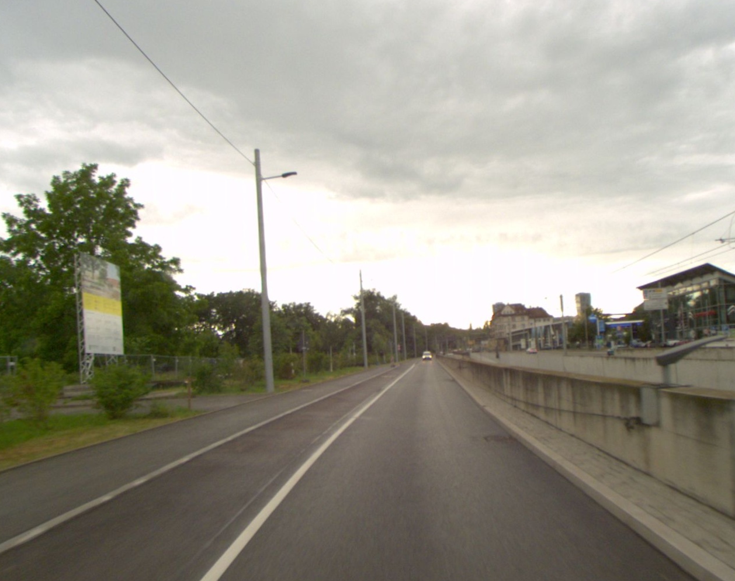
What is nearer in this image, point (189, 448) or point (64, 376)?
point (189, 448)

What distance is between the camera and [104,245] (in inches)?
1547

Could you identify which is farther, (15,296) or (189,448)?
(15,296)

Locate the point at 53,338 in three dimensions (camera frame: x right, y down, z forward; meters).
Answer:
(-21.48, 3.49, 37.39)

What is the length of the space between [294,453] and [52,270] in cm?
4015

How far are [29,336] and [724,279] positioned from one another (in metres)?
85.6

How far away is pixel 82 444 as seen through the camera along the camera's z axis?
10499mm

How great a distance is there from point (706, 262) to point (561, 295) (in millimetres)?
33239

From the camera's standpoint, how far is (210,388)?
23521mm

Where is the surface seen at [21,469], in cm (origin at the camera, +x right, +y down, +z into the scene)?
(-539, 282, 825)

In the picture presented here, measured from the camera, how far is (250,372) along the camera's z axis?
83.2ft

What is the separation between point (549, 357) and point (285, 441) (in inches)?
1716

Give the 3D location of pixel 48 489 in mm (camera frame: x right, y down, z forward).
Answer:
(-4155, 2617, 6843)

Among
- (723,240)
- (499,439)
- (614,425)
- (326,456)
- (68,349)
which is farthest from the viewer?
(68,349)

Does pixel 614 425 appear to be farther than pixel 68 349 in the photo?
No

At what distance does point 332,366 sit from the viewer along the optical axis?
53.3m

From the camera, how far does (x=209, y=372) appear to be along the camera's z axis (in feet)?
77.9

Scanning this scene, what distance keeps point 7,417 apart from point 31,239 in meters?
32.6

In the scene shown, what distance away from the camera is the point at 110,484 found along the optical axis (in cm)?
689

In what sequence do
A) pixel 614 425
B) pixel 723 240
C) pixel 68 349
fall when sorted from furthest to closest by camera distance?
pixel 68 349, pixel 723 240, pixel 614 425

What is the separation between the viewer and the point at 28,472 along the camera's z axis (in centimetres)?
791

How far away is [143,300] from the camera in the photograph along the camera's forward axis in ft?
122

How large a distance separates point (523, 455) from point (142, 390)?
10.6 metres
